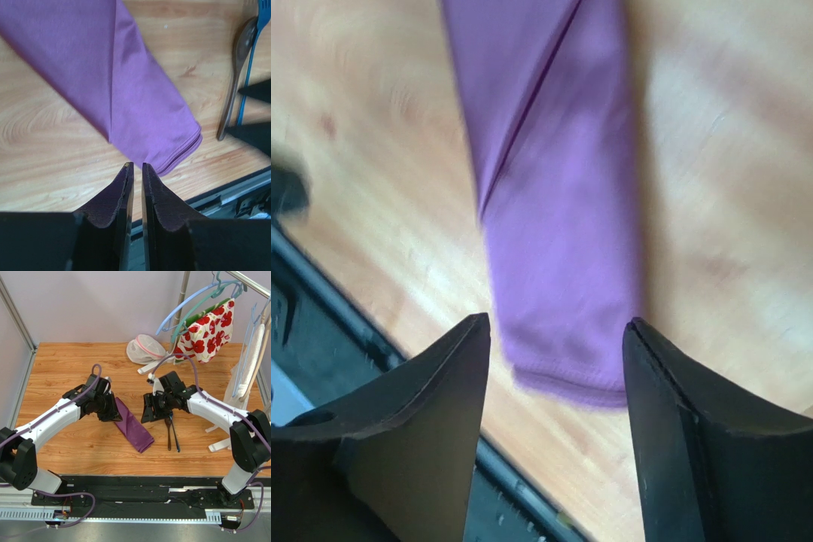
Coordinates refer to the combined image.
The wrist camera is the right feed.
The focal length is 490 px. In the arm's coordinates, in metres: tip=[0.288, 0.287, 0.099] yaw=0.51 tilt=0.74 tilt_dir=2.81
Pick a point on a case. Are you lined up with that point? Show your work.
Case: pixel (566, 214)
Where the gripper would land if it went straight down: (643, 257)
Error right in the image: about -0.035 m
Error up in the image: about 0.016 m
Image right, in the arm's axes = (cos(yaw), sin(yaw)) = (cos(0.51), sin(0.51)) = (0.873, 0.488)
Image up, in the arm's axes = (-sin(yaw), cos(yaw)) = (-0.488, 0.873)
Move = error right * image right + error up * image up = -0.035 * (0.873, 0.488) + 0.016 * (-0.488, 0.873) = (-0.038, -0.003) m
Goal = tip + move = (0.288, 0.287) + (-0.038, -0.003) = (0.250, 0.284) m
Distance to move = sqrt((-0.038)^2 + (-0.003)^2) = 0.038 m
Lined up (within 0.02 m)? 0.038 >= 0.02, so no
